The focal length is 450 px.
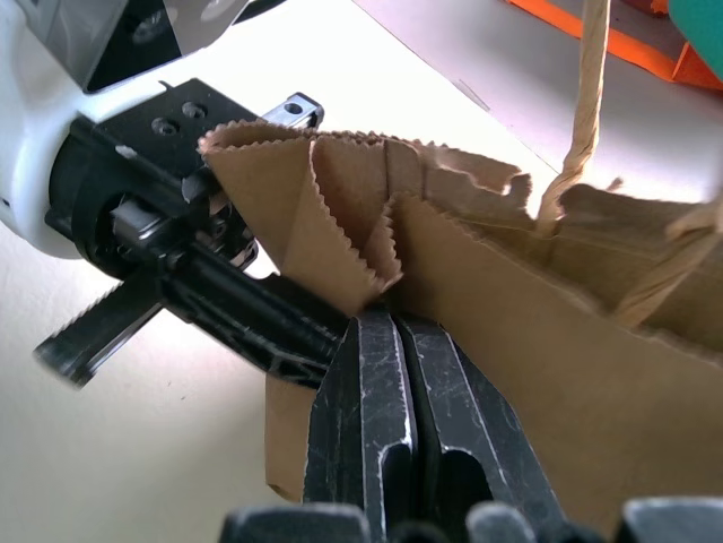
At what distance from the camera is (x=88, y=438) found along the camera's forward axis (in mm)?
181

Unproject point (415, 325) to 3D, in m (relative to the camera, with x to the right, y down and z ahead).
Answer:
(0.011, 0.010, 0.084)

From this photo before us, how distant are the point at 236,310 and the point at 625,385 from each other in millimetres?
84

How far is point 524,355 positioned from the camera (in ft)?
0.290

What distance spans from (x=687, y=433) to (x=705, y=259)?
0.111 feet

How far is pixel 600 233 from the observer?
0.264 feet

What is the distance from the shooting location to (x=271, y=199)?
0.101m

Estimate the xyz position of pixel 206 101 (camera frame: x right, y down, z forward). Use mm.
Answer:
(-42, -48, 126)

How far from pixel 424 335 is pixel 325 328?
28 mm

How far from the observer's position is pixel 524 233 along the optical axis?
3.44 inches

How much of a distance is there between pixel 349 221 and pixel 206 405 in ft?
0.426

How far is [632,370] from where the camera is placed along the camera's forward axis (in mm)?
80

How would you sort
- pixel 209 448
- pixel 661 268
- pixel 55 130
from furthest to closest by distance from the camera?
pixel 209 448 > pixel 55 130 > pixel 661 268

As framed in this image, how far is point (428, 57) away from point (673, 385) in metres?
0.322

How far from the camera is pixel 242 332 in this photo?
0.343 feet

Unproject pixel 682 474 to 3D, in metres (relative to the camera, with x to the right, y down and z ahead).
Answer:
(0.063, 0.039, 0.085)

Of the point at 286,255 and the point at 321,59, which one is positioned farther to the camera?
the point at 321,59

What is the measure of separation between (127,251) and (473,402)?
0.104m

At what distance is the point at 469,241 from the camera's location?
3.48 inches

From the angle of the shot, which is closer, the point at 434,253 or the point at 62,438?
the point at 434,253

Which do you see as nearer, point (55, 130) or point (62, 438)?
point (55, 130)

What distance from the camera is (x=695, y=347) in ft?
0.247

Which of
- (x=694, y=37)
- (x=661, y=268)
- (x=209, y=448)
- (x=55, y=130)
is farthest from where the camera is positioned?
(x=694, y=37)
